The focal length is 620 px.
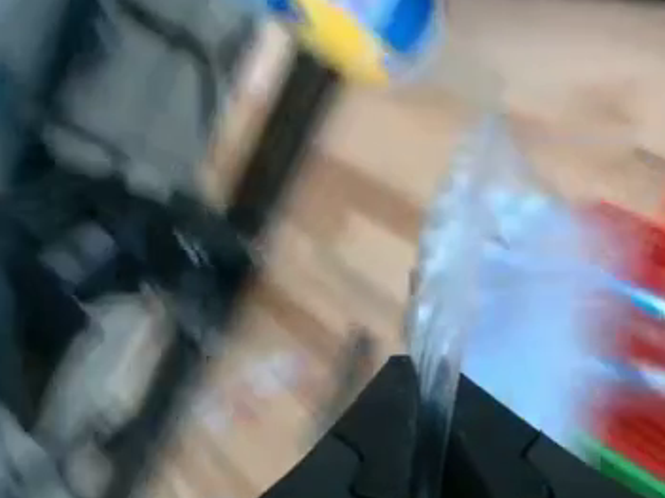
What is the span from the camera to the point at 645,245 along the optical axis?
33.3 cm

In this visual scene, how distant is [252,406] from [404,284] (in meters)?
0.20

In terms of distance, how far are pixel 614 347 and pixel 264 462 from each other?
1.131ft

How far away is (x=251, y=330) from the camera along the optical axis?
617 millimetres

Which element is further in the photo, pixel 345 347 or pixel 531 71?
pixel 345 347

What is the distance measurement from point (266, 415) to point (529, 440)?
0.53 meters

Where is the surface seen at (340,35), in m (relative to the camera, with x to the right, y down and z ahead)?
(0.007, -0.173, 0.505)

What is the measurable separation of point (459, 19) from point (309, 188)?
0.670ft

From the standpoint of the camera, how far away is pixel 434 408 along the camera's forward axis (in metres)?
0.08

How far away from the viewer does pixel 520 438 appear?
7.0cm

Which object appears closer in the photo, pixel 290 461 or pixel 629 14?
pixel 629 14

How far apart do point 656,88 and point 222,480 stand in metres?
0.50

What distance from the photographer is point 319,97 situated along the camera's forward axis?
62.2 cm

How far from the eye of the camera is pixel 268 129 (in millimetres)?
646

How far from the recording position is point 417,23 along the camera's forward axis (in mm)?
517

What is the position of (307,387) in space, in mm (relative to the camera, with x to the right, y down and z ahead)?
(-21, 123, 544)

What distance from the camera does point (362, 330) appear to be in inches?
20.27

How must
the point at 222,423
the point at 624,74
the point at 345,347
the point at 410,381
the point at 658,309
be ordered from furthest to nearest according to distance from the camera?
the point at 222,423, the point at 345,347, the point at 624,74, the point at 658,309, the point at 410,381

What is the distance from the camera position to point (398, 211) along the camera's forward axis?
1.699 feet

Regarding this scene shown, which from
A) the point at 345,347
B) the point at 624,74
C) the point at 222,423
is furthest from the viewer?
the point at 222,423

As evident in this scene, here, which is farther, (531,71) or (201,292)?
(201,292)

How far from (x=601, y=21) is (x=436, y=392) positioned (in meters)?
0.42

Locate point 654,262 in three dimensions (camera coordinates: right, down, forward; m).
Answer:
(0.182, 0.008, 0.338)
